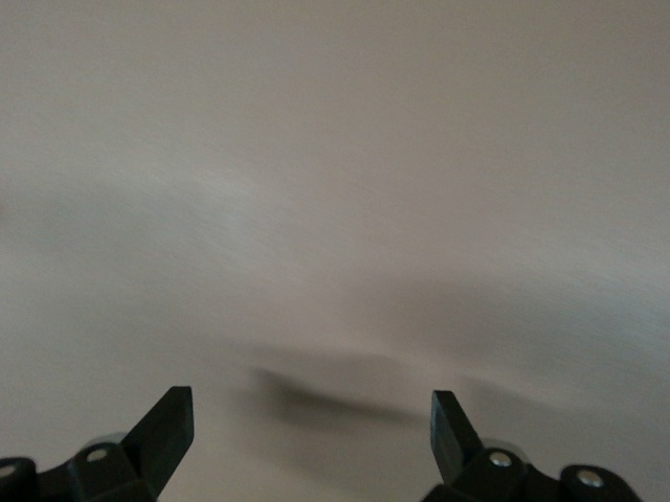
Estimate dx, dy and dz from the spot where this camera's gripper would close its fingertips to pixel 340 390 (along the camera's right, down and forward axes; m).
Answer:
(0.012, 0.006, 0.040)

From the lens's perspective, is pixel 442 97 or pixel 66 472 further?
pixel 442 97

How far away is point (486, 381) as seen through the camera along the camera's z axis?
19.6 centimetres

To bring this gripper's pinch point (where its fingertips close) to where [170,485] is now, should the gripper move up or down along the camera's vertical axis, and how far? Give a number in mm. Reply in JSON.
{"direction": "down", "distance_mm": 62}

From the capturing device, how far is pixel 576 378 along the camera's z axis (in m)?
0.19

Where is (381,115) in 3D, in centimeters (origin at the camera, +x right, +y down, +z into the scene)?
(2.1, -6.9, 19.9)

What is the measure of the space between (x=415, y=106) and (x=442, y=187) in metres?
0.04

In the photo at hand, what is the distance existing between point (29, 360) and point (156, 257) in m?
0.10

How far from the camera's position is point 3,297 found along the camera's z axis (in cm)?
22.3

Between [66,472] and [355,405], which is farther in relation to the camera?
[355,405]

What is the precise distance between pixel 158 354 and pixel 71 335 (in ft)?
0.17

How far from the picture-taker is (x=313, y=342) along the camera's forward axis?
205 mm

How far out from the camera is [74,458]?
103 millimetres

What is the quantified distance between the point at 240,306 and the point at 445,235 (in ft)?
0.36

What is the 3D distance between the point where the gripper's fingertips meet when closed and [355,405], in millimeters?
46

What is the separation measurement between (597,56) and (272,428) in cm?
24.0

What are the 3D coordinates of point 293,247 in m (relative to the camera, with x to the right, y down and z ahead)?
(-0.022, -0.004, 0.205)

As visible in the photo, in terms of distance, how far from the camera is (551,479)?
10.4cm

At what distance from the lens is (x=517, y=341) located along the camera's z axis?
19.4 cm

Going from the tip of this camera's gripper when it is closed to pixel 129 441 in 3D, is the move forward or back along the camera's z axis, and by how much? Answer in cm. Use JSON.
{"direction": "back", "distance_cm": 5.0}

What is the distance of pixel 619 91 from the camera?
0.19 metres

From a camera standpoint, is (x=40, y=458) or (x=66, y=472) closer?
(x=66, y=472)

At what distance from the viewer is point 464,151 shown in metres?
0.20

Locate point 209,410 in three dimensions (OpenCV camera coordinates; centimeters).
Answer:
(-6.8, 8.2, 21.3)

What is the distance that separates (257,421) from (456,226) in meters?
0.14
